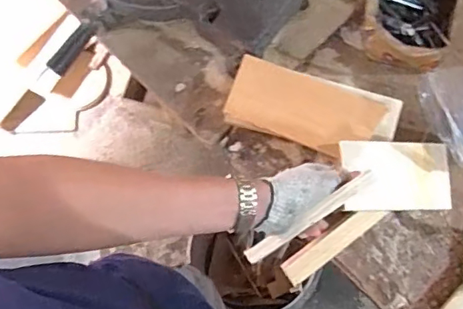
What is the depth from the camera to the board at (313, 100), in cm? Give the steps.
Edges: (230, 88), (393, 137)
Real size across the line of sight ≈ 23.5 cm
Size in the image = √((393 − 230)² + (137 − 88)²) = 170 px
Focal length ≈ 500 px
Distance = focal length × real size / size in the image = 500 × 23.5 / 170 = 69.1 cm
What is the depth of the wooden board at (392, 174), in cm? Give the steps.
Edges: (340, 162), (448, 162)
Real size across the line of sight ≈ 14.5 cm
Size in the image = 448 − 340 = 108 px
Distance = focal length × real size / size in the image = 500 × 14.5 / 108 = 67.1 cm
